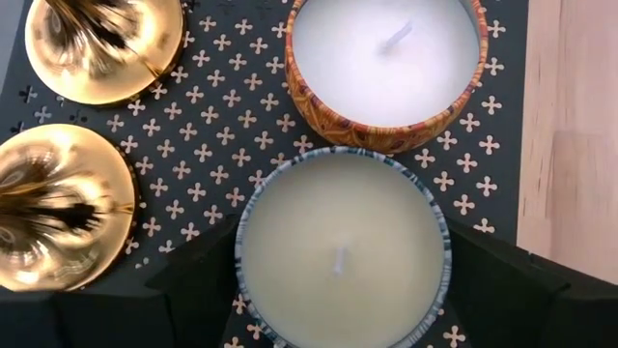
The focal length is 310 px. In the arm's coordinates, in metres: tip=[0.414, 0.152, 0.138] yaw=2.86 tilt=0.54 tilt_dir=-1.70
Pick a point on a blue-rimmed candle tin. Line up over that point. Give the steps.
Blue-rimmed candle tin: pixel (340, 253)
Going straight down, the gripper lands at: (340, 231)
Error right in the picture ≈ 0.000 m
Error up in the picture ≈ -0.006 m
Picture right, in the arm's axes = (cos(yaw), sin(yaw)) = (cos(2.86), sin(2.86)) = (-0.961, 0.278)
Picture up, in the arm's axes = (-sin(yaw), cos(yaw)) = (-0.278, -0.961)
Move = error right × picture right + error up × picture up = 0.000 × (-0.961, 0.278) + (-0.006) × (-0.278, -0.961) = (0.002, 0.006) m
Goal = tip + move = (0.414, 0.152) + (0.002, 0.006) = (0.416, 0.158) m
Distance to move = √(0.002² + 0.006²) = 0.006 m
Lined up before moving (within 0.02 m)? 0.006 < 0.02, so yes
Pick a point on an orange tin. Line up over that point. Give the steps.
Orange tin: pixel (386, 72)
Going straight down, the gripper lands at: (340, 231)
Error right in the picture ≈ 0.014 m
Error up in the picture ≈ 0.046 m
Picture right, in the arm's axes = (cos(yaw), sin(yaw)) = (cos(2.86), sin(2.86)) = (-0.961, 0.278)
Picture up, in the arm's axes = (-sin(yaw), cos(yaw)) = (-0.278, -0.961)
Move = error right × picture right + error up × picture up = 0.014 × (-0.961, 0.278) + 0.046 × (-0.278, -0.961) = (-0.026, -0.040) m
Goal = tip + move = (0.414, 0.152) + (-0.026, -0.040) = (0.388, 0.112) m
Distance to move = √((-0.026)² + (-0.040)²) = 0.048 m
Lined up before moving (within 0.02 m)? 0.048 ≥ 0.02, so no
